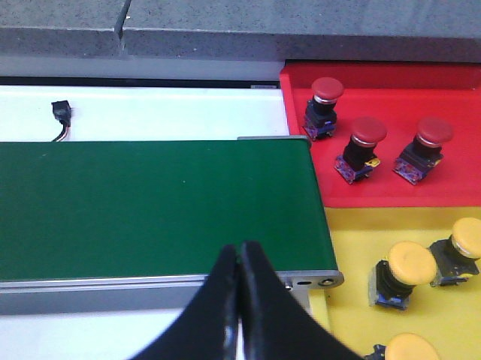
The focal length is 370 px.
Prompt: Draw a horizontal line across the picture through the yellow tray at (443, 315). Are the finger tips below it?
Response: No.

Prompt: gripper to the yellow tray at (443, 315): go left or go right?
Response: Confirmed: right.

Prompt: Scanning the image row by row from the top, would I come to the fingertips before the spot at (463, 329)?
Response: Yes.

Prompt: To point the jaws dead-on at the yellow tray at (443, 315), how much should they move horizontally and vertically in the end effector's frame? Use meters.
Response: Go 0.187 m right and 0.177 m down.

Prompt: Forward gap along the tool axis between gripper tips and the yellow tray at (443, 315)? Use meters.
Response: Approximately 0.182 m.

